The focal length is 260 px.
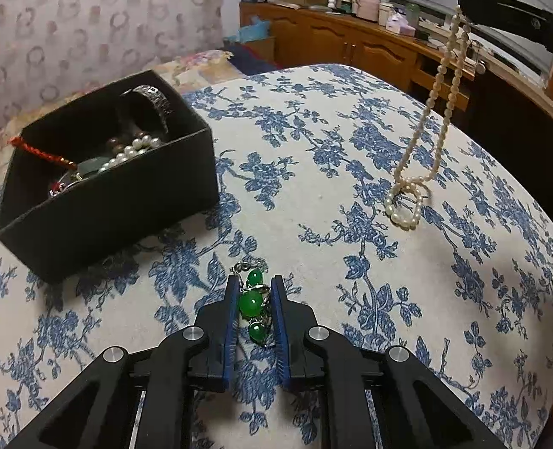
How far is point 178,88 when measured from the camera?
0.88 metres

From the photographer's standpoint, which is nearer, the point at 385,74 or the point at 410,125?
the point at 410,125

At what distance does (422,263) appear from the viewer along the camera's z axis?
14.7 centimetres

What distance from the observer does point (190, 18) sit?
141.4 cm

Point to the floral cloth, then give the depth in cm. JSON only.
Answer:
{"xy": [341, 133], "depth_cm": 22.3}

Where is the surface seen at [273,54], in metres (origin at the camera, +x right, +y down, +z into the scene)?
(0.000, -1.216, 1.583)

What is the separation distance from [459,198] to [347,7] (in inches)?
70.13

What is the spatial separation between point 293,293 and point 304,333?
0.05m

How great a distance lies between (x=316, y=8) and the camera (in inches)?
45.99

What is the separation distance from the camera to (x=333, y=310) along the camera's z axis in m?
0.13

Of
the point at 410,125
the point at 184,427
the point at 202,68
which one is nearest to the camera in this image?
the point at 184,427

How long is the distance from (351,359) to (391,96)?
337 mm

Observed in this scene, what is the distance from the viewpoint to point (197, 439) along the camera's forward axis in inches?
3.27

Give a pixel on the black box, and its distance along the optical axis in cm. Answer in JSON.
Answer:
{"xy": [103, 223], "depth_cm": 11.4}

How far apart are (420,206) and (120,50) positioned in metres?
2.05

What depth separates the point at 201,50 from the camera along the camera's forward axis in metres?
1.67

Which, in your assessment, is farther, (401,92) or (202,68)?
(202,68)

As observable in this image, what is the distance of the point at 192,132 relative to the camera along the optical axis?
14.1 cm

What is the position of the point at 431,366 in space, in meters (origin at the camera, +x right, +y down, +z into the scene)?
(0.086, 0.077, 0.108)
